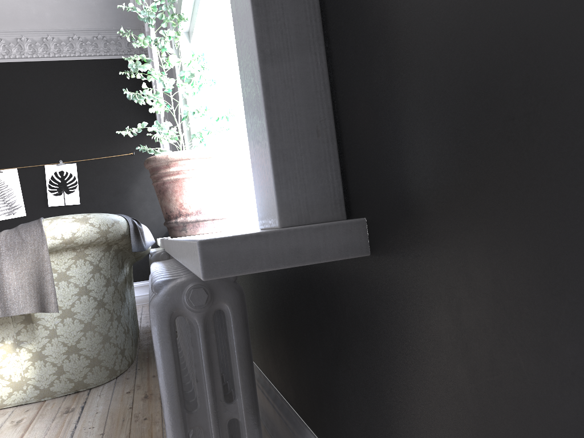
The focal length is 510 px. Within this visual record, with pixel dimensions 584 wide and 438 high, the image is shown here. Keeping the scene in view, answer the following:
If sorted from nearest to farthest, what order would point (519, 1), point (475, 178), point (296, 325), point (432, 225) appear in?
1. point (519, 1)
2. point (475, 178)
3. point (432, 225)
4. point (296, 325)

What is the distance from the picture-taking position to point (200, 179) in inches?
80.8

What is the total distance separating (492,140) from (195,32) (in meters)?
2.06

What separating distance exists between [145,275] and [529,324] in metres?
7.15

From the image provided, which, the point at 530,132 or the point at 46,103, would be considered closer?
the point at 530,132

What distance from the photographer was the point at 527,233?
52 cm

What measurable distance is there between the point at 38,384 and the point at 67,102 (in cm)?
498

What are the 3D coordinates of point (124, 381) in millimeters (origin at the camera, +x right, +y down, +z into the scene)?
(-1118, 1016, 3365)

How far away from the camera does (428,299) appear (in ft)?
2.37

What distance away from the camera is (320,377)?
1.28m

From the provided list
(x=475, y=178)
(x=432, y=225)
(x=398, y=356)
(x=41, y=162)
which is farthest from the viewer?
(x=41, y=162)

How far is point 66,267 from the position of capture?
321cm

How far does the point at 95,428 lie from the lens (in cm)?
258

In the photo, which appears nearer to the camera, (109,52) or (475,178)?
(475,178)

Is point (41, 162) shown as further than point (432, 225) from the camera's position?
Yes

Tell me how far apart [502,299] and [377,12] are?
46cm

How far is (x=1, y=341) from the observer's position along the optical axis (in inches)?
121

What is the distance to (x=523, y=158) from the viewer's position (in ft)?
1.66

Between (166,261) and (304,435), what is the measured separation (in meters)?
0.99

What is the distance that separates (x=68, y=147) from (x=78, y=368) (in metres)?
4.61

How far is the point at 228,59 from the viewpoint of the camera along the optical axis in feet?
8.56

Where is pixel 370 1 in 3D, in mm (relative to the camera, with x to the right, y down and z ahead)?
(120, -348, 774)

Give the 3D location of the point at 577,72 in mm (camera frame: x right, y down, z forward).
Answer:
(245, -134, 434)
